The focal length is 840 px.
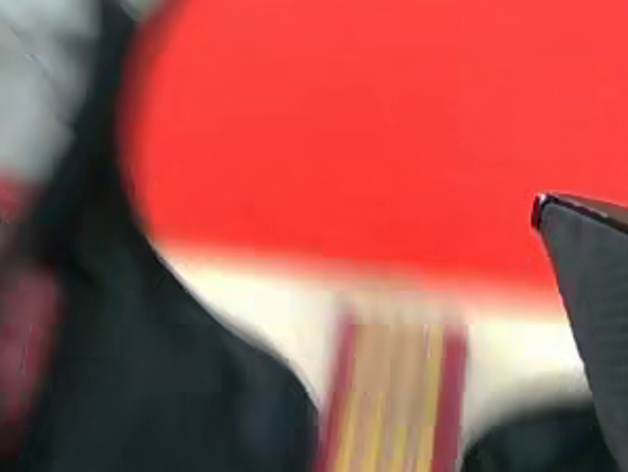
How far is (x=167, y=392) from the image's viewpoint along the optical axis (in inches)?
8.04

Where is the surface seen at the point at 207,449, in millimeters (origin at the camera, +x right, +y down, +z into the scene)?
(-25, 50, 199)

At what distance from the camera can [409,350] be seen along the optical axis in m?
0.206

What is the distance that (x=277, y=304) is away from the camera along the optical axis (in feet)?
0.696

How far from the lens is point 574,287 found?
0.106m

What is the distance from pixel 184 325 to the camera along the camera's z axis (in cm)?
21.1

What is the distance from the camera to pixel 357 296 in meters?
0.212

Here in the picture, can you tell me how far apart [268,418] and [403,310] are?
0.041 m

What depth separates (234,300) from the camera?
21.3 cm

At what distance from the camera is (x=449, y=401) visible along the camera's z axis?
7.90 inches

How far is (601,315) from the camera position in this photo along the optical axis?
0.100 metres

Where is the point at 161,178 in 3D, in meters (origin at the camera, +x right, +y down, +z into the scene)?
(-0.041, -0.016, 0.223)

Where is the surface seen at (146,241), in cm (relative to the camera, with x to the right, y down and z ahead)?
(-4.4, 0.2, 21.8)
